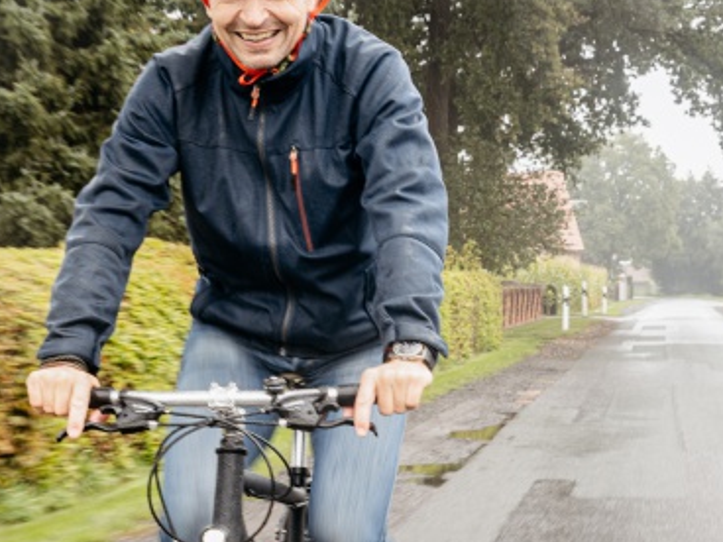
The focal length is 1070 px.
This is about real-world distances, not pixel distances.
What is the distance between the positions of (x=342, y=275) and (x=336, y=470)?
48 cm

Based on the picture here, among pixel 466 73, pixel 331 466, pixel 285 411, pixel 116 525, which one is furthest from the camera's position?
pixel 466 73

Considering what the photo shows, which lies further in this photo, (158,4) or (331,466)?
(158,4)

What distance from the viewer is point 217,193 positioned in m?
2.60

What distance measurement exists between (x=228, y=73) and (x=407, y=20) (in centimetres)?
2153

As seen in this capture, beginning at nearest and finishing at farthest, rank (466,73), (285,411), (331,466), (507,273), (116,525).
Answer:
(285,411), (331,466), (116,525), (466,73), (507,273)

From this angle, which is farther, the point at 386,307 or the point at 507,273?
the point at 507,273

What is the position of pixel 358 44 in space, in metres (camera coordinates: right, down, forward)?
(0.00, -0.55, 2.64)

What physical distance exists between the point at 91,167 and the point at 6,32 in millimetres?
2041

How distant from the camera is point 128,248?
253cm

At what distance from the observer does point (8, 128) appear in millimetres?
13079

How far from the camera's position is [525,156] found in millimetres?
26339

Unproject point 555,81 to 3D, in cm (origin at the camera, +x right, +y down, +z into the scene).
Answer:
(395, -386, 2161)

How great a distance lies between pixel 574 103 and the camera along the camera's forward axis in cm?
2590

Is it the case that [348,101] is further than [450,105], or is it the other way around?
[450,105]

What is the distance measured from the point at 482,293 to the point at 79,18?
10732 millimetres

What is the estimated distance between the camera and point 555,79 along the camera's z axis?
2156 centimetres

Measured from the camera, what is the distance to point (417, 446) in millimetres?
8980

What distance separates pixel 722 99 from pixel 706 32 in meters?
2.70

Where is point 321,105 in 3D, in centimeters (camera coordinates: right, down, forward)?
(-9, -39, 257)

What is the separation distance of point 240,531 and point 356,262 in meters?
0.78

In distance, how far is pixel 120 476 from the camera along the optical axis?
7.98 meters

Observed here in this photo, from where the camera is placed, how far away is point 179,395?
2.07m
